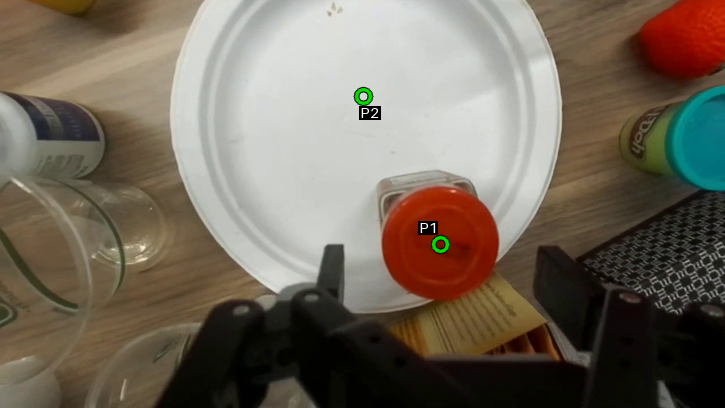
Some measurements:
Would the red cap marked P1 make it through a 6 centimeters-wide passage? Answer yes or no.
yes
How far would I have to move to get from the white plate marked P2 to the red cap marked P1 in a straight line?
13.0 centimeters
